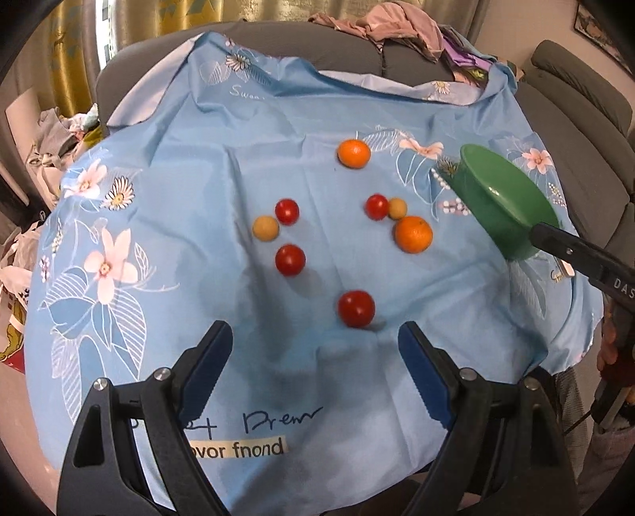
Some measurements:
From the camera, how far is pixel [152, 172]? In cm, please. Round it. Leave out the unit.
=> 26
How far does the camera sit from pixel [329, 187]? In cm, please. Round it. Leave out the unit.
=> 30
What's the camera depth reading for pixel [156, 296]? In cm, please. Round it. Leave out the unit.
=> 19
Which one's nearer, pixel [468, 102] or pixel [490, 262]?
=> pixel [490, 262]
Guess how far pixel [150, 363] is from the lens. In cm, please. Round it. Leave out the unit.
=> 15
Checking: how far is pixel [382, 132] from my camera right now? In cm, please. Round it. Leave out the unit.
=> 35
